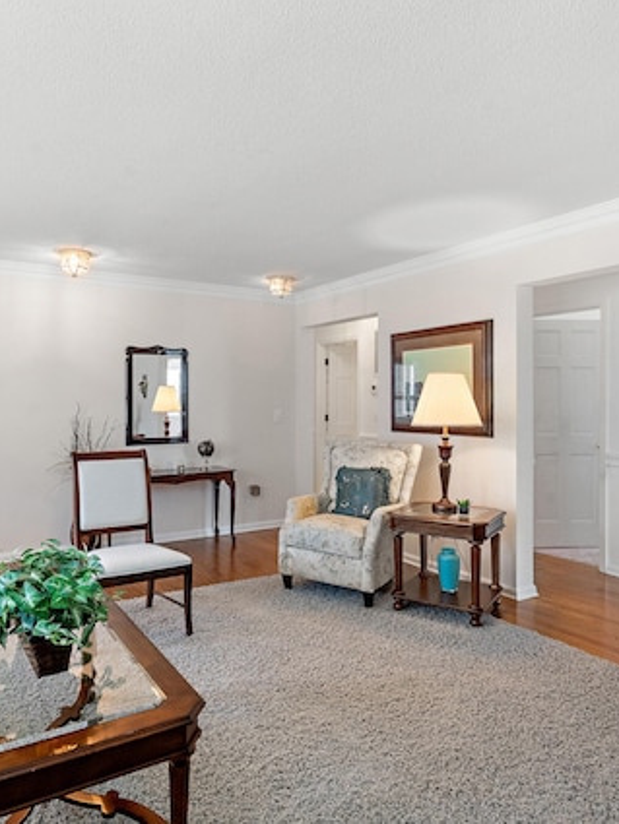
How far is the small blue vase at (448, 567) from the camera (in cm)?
370.9
